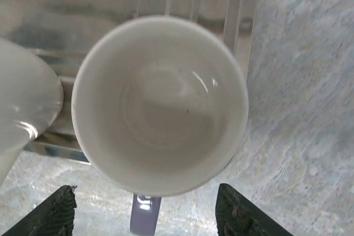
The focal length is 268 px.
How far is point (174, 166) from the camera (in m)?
0.154
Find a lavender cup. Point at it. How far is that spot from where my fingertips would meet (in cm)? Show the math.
Where the fingertips would meet: at (146, 199), depth ~ 9.5 cm
Lavender cup: at (159, 105), depth ~ 21.4 cm
Ahead = object depth - fingertip depth = 21.4 - 9.5 = 11.9 cm
Right of the fingertips ~ 1.4 cm
Down from the fingertips ~ -3.2 cm
Distance = sqrt(ahead**2 + right**2 + down**2) = sqrt(11.9**2 + 1.4**2 + (-3.2)**2) = 12.4 cm
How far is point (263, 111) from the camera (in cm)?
20.1
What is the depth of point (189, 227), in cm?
20.9
